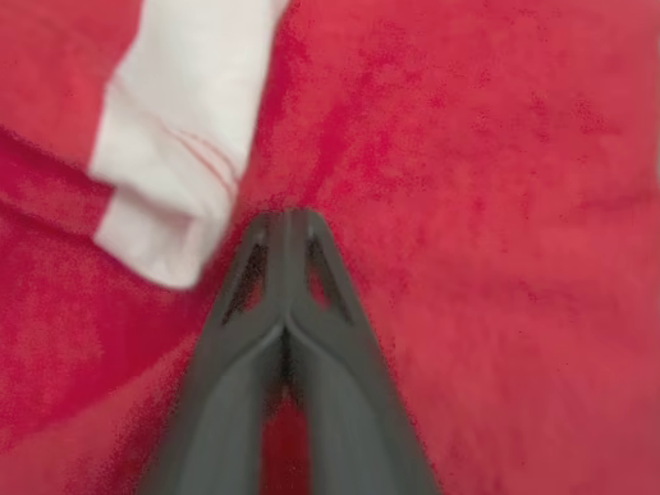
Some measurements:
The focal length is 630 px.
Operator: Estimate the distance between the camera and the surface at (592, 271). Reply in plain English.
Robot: Close to 10.6 cm.
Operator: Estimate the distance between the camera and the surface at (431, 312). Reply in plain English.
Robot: Close to 10.4 cm.
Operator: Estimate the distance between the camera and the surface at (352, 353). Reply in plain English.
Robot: Close to 7.7 cm.
